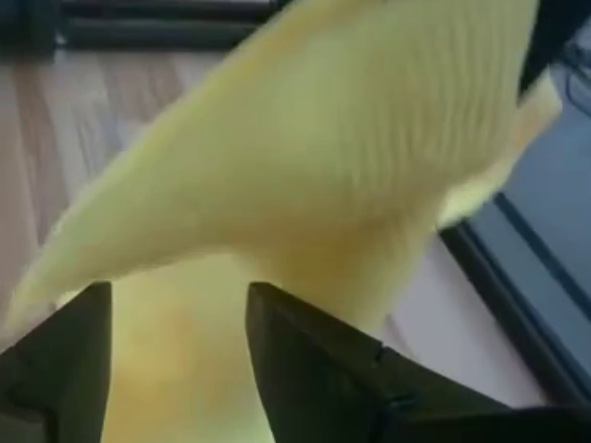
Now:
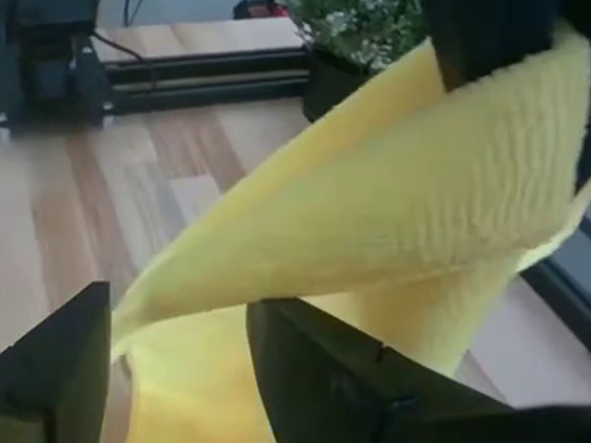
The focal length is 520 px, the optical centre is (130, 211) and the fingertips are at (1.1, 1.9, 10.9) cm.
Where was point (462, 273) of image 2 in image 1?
[396, 215]
